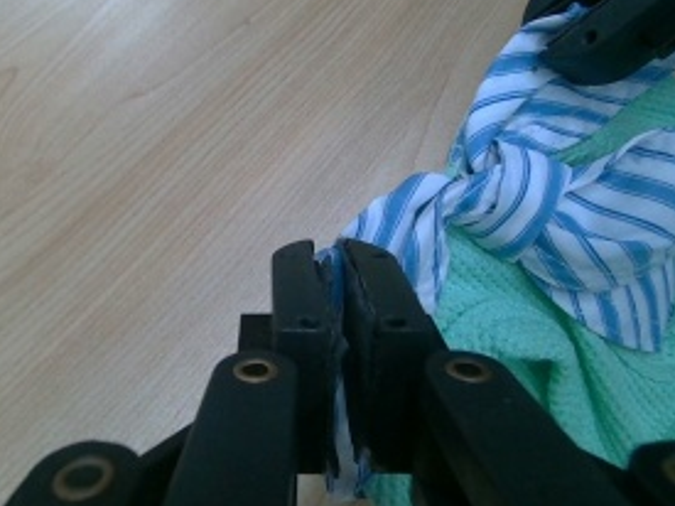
The range offset of point [445, 82] beyond point [582, 18] is 0.08 m.
Between point [163, 482] and point [271, 148], the one that comes first in depth is point [163, 482].
In this photo, of point [136, 408] and point [342, 404], the more distant one is point [136, 408].
A straight line from point [582, 18] to point [1, 33] would be 0.21 m long.
In this image, the depth of point [1, 33] is roughly 0.21 m.
The distance of point [136, 408] from point [342, 404] is about 0.09 m.
The direct distance between point [445, 82] and point [271, 148] works out to 0.07 m.
